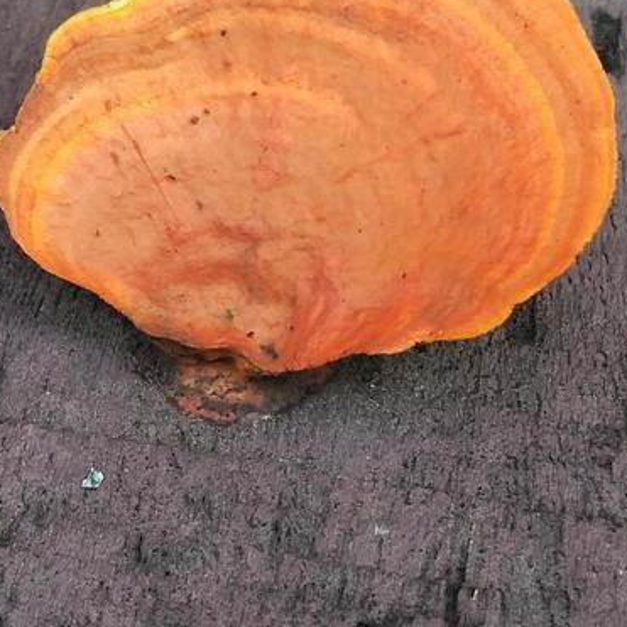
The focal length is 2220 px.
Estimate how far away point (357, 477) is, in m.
0.258
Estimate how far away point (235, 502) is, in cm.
25.7
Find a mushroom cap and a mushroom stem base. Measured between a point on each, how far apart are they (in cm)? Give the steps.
Mushroom cap: at (313, 144), depth ~ 25.8 cm
Mushroom stem base: at (232, 384), depth ~ 26.7 cm
Difference in the image plane ~ 3.0 cm
Depth difference = 26.7 - 25.8 = 0.9 cm
Total distance = sqrt(difference in the image plane**2 + depth difference**2) = sqrt(3.0**2 + 0.9**2) = 3.1 cm
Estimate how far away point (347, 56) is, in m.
0.257
